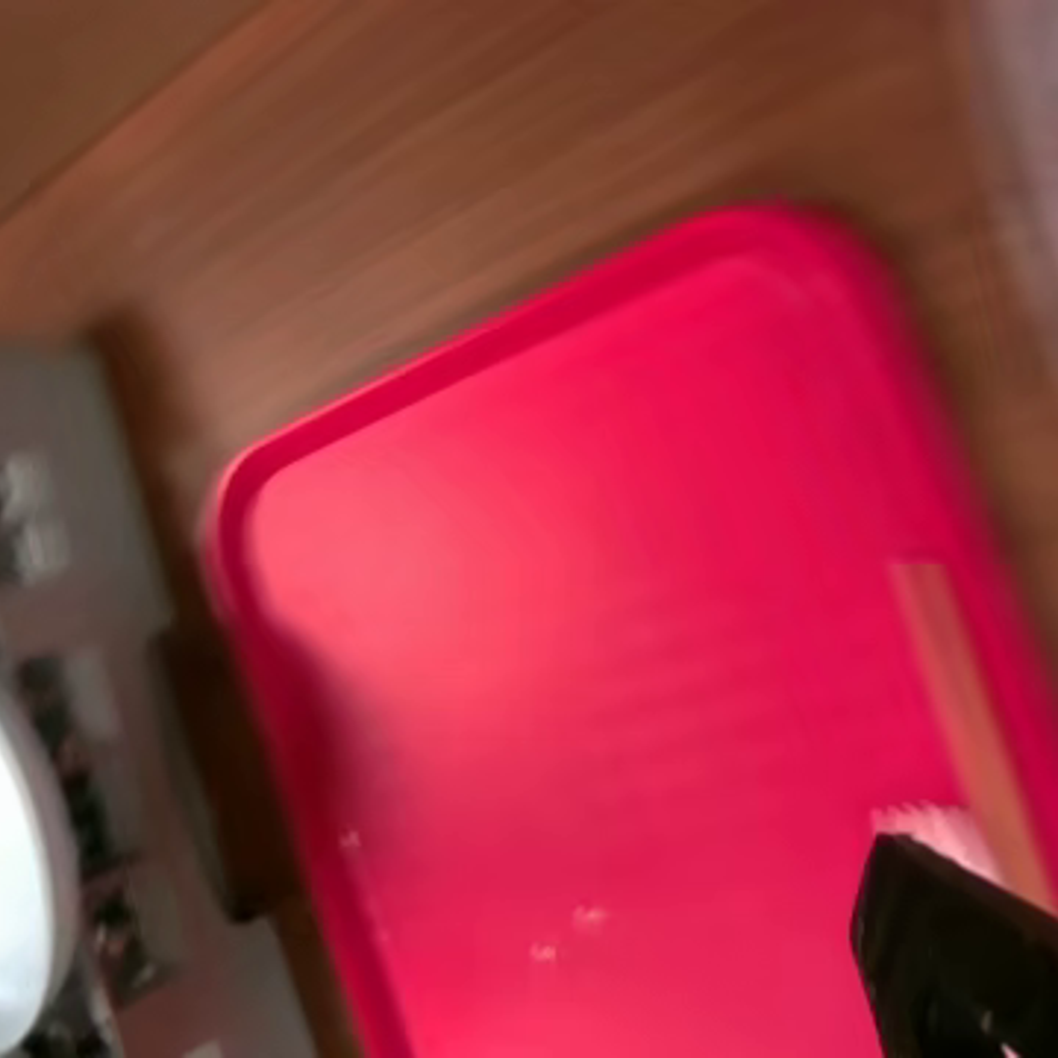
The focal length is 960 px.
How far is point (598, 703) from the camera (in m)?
0.376
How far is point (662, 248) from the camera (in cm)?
34.3
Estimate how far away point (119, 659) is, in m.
0.458
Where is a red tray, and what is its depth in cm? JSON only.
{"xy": [553, 556], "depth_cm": 38.2}
